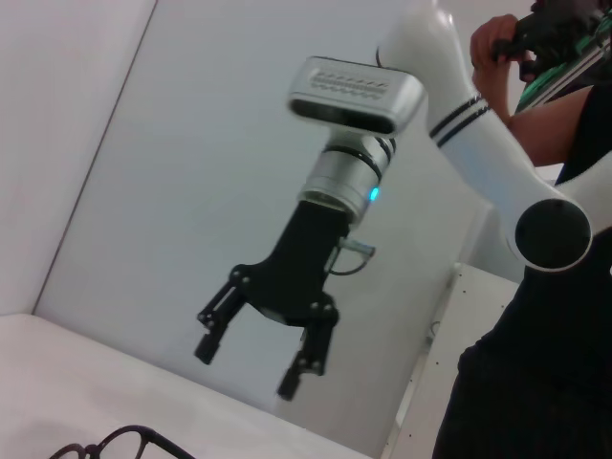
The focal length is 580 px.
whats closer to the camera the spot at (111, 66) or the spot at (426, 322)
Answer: spot at (111, 66)
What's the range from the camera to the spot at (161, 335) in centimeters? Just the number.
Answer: 86.5
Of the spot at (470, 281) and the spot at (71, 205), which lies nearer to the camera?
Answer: spot at (71, 205)
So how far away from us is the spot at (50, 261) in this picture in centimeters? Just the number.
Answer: 86.9
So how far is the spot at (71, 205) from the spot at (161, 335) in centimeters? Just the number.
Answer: 23.4
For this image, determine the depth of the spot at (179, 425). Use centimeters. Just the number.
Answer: 66.4
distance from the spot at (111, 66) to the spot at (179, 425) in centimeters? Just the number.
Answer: 50.1
